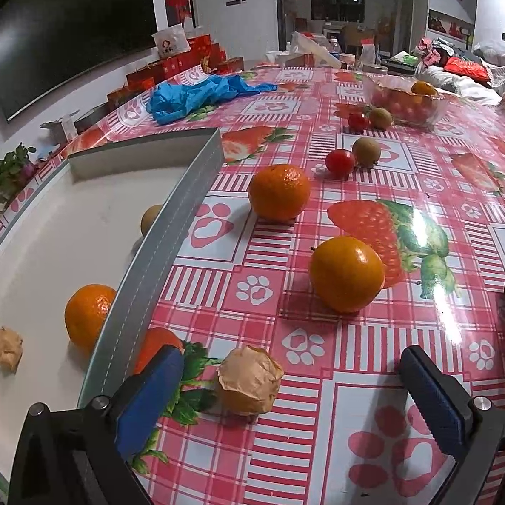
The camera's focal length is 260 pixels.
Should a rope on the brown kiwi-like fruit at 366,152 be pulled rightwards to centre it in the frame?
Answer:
No
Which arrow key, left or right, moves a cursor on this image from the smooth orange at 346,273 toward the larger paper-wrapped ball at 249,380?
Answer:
Left
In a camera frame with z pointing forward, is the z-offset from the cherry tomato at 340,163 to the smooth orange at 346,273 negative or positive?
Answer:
Negative
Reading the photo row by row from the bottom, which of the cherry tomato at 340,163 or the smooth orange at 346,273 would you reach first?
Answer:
The smooth orange
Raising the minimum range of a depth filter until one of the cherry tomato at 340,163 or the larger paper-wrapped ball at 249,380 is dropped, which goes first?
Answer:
The larger paper-wrapped ball
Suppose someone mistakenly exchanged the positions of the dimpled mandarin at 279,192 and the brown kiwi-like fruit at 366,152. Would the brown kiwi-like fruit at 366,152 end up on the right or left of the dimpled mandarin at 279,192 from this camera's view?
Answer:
Left
